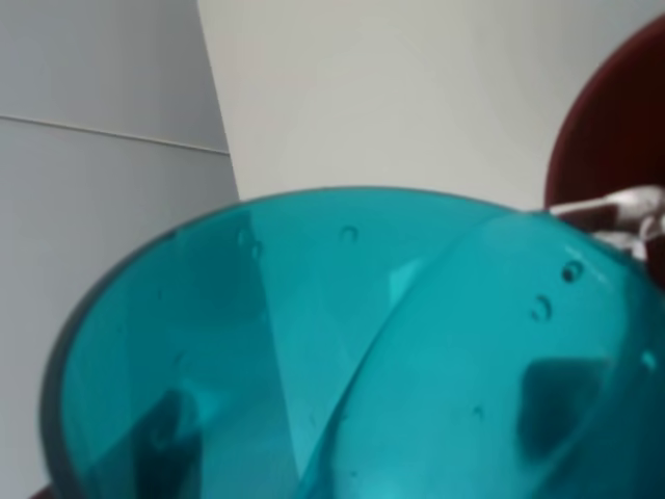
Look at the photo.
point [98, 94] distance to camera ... 53.3 centimetres
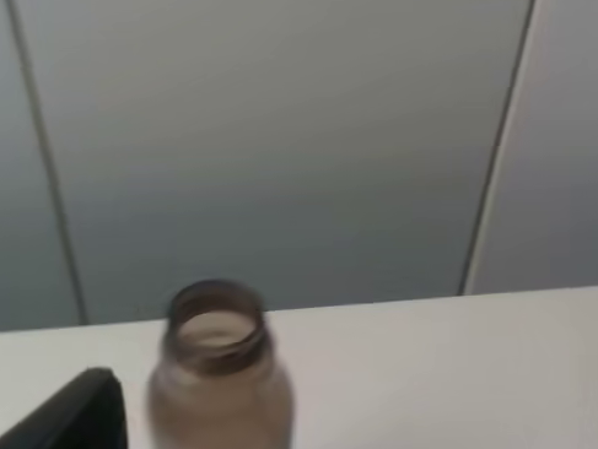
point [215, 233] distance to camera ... 68.3 centimetres
